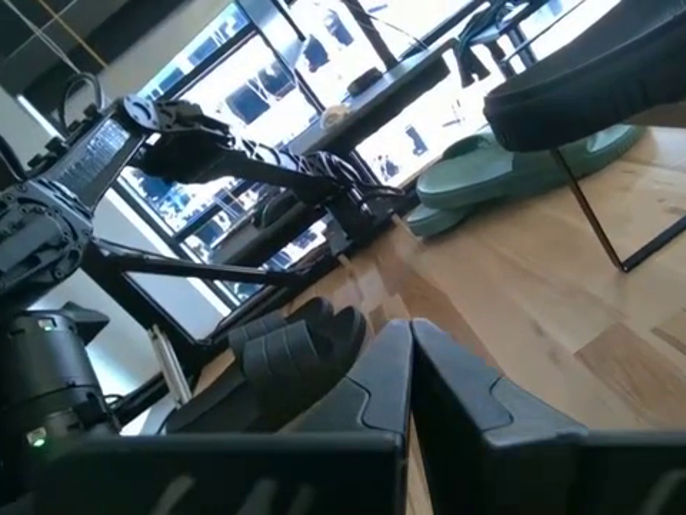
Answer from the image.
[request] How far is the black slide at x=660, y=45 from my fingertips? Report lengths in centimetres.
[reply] 14.9
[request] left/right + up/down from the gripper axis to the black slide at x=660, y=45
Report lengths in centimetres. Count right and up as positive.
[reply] (9.7, 7.0)
